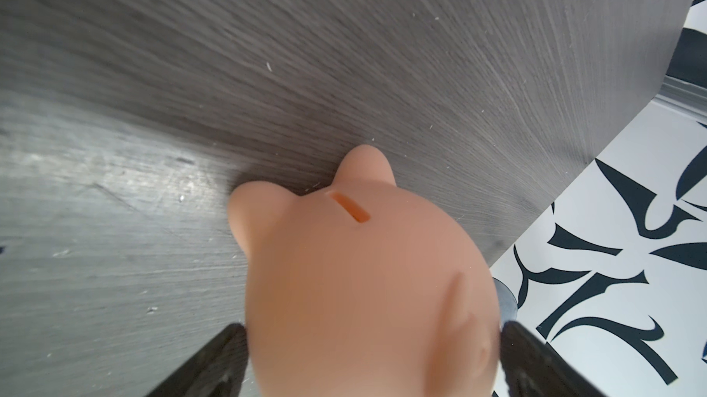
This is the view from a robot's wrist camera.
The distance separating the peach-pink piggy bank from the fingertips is 2.6 centimeters.
